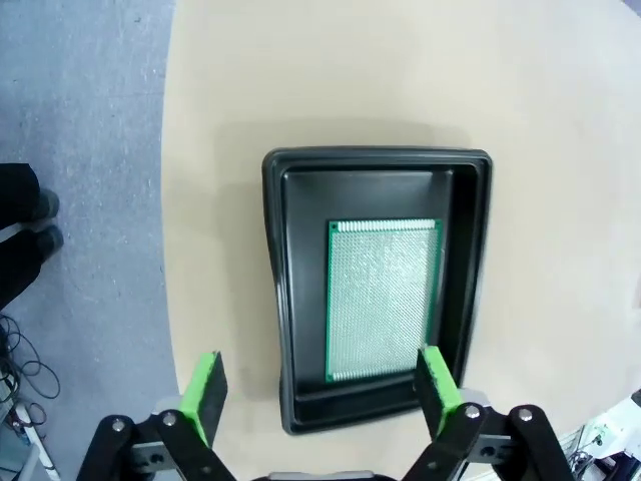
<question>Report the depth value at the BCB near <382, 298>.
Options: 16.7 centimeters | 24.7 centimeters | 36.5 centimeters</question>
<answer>24.7 centimeters</answer>
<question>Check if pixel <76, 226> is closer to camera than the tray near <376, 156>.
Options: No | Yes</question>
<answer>No</answer>
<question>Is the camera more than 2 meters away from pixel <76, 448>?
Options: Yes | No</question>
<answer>No</answer>
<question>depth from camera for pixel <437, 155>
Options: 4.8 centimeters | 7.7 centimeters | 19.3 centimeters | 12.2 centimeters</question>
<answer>19.3 centimeters</answer>
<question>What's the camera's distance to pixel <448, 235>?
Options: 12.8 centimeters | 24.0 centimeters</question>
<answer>24.0 centimeters</answer>
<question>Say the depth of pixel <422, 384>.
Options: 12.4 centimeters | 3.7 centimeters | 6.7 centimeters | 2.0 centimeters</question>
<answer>12.4 centimeters</answer>
